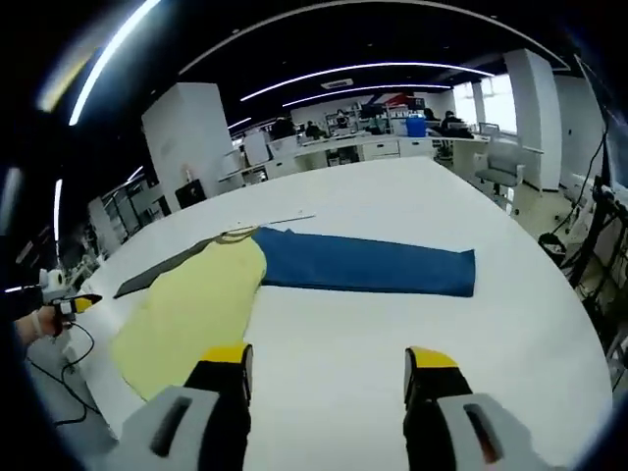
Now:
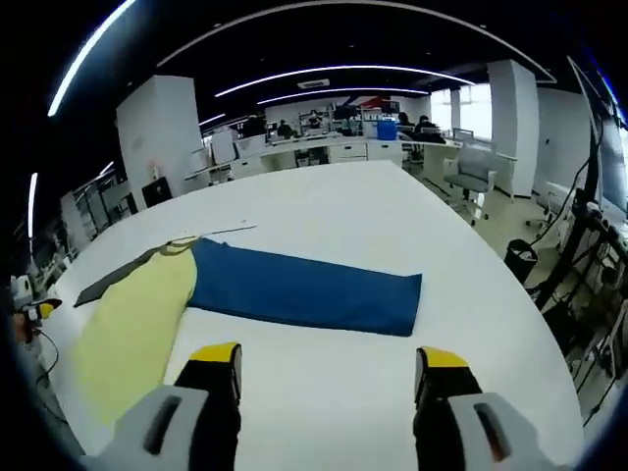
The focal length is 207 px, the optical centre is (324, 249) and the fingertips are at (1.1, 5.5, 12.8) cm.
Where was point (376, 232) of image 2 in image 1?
[426, 217]
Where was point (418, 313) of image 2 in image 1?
[476, 279]
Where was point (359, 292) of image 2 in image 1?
[422, 264]
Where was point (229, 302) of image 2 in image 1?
[305, 278]
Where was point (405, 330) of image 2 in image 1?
[467, 291]
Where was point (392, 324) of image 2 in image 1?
[455, 287]
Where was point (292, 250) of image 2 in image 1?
[354, 233]
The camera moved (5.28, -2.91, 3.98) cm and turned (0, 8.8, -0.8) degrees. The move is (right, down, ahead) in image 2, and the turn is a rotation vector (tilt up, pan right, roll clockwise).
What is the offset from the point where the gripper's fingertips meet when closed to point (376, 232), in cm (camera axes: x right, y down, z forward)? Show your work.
Match in image 1: (426, 217)
Lens distortion: too large to triangulate
Estimated depth ≈ 36.0 cm
Right of the camera ≈ 9.2 cm
Down from the camera ≈ -3.1 cm
Offset = (right, down, depth) - fingertips = (9.2, -3.1, 36.0) - (1.1, 5.5, 12.8) = (8.1, -8.6, 23.2) cm
Between the fingers? no
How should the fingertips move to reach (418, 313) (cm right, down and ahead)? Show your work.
Match in image 1: (476, 279)
Lens distortion: large, but it has little effect on this depth
Without the rotation = (476, 279) rotated by (0, -8.8, 0.8) degrees = (431, 278)
Parallax in y = 278 - 313 = -35 px
Pixels from centre = 278 - 249 = 29 px
Depth = (focal length · move down - pixels from centre · move ahead) / parallax = (207 · (-2.91) - 29 · 3.98) / (-35) = (-602.37 - 115.42) / (-35) = -717.79 / (-35) = 20.5 cm
Right of the camera ≈ 10.4 cm
Down from the camera ≈ 7.1 cm
Offset = (right, down, depth) - fingertips = (10.4, 7.1, 20.5) - (1.1, 5.5, 12.8) = (9.3, 1.6, 7.7) cm
Between the fingers? no
